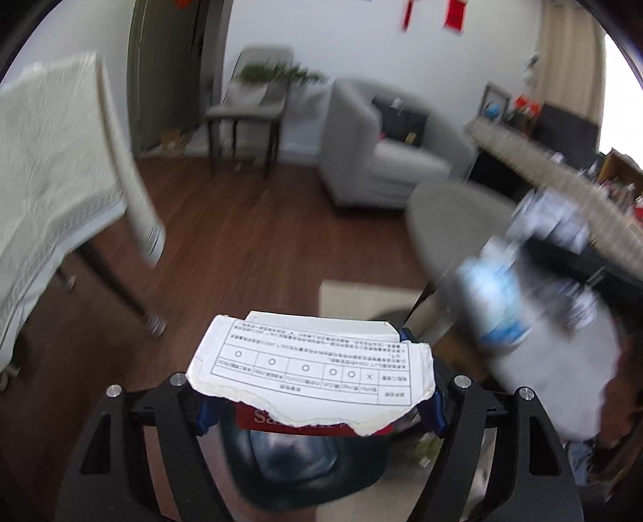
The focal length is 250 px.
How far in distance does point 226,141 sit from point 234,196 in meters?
0.660

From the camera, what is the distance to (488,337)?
0.138m

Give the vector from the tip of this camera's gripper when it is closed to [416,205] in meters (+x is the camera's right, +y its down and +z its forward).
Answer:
(0.120, -0.110, 0.153)

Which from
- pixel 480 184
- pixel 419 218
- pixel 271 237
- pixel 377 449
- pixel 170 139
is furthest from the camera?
pixel 170 139

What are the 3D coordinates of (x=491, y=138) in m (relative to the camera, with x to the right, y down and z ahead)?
(1.088, -0.808, 1.123)

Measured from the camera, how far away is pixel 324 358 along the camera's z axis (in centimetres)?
7.0

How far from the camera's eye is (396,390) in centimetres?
6.2

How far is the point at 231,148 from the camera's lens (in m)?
1.546

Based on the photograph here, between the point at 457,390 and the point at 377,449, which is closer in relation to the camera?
the point at 457,390

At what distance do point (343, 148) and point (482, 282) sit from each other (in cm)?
95.5

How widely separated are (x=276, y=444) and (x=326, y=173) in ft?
3.757

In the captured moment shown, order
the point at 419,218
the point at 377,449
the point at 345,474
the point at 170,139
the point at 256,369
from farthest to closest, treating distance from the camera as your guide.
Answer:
the point at 170,139 → the point at 345,474 → the point at 377,449 → the point at 419,218 → the point at 256,369

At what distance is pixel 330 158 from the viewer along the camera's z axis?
111.5 cm

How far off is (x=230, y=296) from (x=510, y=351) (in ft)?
2.505

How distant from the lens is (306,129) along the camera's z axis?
4.828 ft

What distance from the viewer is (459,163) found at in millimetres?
1035

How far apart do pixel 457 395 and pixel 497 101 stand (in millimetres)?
2053

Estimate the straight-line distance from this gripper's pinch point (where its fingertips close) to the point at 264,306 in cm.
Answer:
66.2

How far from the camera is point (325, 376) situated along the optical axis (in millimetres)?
66

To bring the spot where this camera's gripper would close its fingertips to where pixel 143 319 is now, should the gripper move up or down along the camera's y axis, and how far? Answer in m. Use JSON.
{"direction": "down", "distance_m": 0.116}

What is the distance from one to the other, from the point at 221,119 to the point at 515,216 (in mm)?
1284

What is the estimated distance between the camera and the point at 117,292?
0.443 metres

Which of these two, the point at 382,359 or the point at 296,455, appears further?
the point at 296,455

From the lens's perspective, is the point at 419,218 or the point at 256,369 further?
the point at 419,218

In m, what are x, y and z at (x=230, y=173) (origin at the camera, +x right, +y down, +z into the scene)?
(-0.558, -0.581, 1.399)

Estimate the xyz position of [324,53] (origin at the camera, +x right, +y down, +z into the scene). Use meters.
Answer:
(0.032, -1.298, 1.092)

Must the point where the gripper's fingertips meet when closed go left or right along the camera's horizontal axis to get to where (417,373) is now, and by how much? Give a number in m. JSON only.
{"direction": "right", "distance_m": 0.030}
